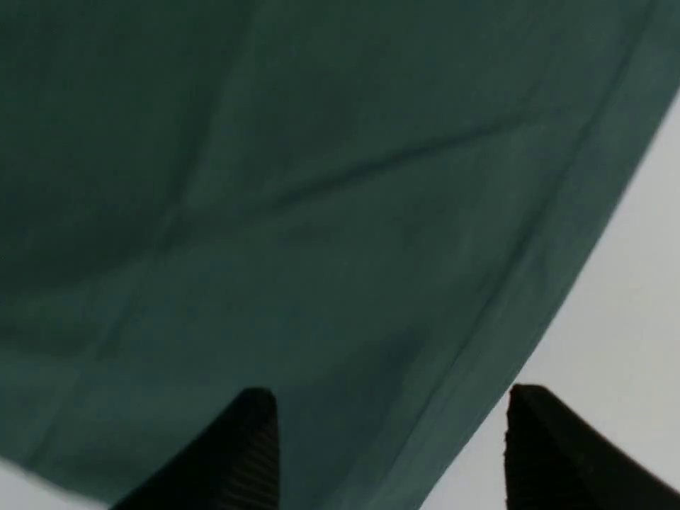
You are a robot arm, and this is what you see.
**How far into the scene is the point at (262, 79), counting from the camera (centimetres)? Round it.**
22

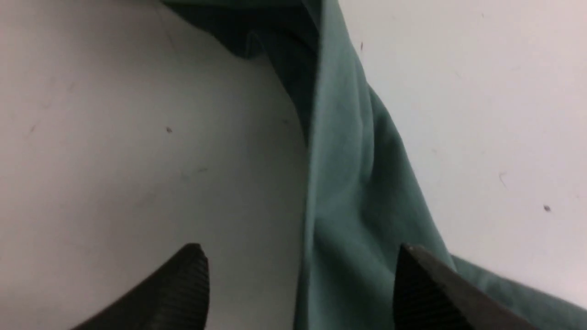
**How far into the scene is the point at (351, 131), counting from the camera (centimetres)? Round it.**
18

